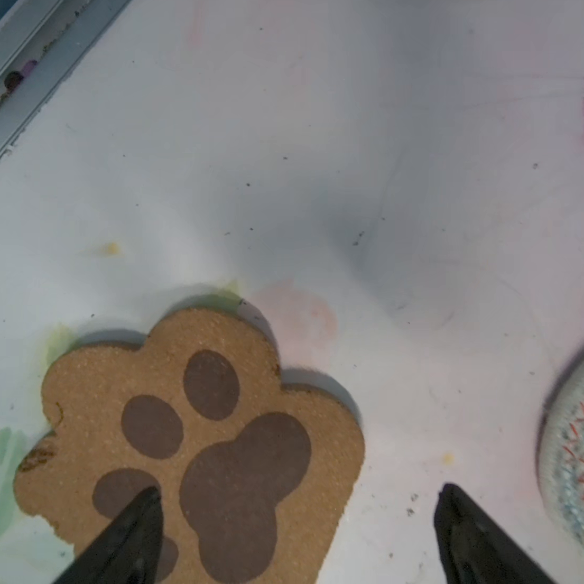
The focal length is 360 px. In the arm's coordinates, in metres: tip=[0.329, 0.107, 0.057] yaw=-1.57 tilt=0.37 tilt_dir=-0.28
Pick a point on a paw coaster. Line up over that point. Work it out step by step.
Paw coaster: at (198, 444)
Spot straight below the gripper: (282, 416)
Offset right in the picture ≈ -0.033 m
Offset up in the picture ≈ -0.010 m
Picture right, in the arm's axes = (cos(yaw), sin(yaw)) = (cos(-1.57), sin(-1.57)) = (0.001, -1.000)
Picture up, in the arm's axes = (-sin(yaw), cos(yaw)) = (1.000, 0.001)
Move = offset right * picture right + offset up * picture up = -0.033 * (0.001, -1.000) + (-0.010) * (1.000, 0.001) = (-0.010, 0.033) m
Target = tip + move = (0.329, 0.107) + (-0.010, 0.033) = (0.319, 0.140) m
Distance to move = sqrt((-0.010)^2 + 0.033^2) = 0.034 m
Already lined up (within 0.02 m)? 0.034 >= 0.02, so no
